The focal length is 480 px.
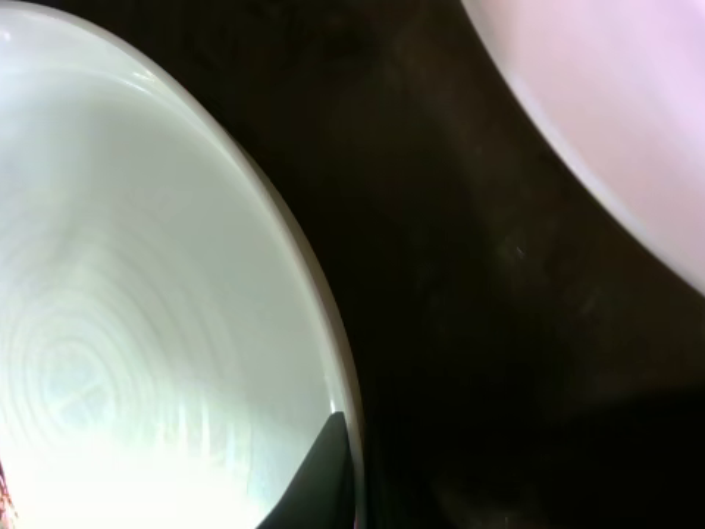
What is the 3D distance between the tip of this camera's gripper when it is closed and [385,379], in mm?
13

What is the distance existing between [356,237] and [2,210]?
118 millimetres

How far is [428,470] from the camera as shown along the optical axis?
3.70 inches

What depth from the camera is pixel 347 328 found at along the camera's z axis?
0.098 metres

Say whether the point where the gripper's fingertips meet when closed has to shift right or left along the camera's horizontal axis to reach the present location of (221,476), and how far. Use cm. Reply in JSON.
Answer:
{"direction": "left", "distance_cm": 3.4}

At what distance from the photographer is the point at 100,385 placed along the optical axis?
0.445ft

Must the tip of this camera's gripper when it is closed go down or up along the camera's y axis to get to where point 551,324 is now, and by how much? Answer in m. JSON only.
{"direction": "up", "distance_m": 0.024}

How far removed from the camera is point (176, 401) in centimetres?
12.3

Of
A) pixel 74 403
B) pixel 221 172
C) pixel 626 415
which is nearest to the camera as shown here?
pixel 626 415

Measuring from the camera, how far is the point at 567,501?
0.083m

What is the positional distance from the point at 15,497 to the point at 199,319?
0.111 meters

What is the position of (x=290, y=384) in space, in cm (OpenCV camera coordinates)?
(-1.4, 2.6, 10.4)

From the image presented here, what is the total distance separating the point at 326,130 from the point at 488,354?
0.172 feet

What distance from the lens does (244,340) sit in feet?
0.358

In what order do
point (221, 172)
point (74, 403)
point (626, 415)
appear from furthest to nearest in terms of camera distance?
1. point (74, 403)
2. point (221, 172)
3. point (626, 415)

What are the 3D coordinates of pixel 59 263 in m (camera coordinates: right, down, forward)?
(-0.083, 0.000, 0.136)

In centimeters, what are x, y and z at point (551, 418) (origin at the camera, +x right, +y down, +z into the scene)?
(3.5, 2.7, 8.2)

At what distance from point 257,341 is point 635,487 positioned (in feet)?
0.252

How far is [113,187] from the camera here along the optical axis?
12.1cm

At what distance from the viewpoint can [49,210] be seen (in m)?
0.134

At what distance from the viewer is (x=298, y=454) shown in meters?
0.105

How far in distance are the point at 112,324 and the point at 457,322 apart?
0.094 metres

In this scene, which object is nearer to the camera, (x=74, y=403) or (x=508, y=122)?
(x=508, y=122)

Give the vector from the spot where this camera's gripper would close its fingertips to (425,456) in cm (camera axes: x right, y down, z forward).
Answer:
(1.3, 0.3, -0.1)

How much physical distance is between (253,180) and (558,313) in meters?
0.065

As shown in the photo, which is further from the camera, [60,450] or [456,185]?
[60,450]
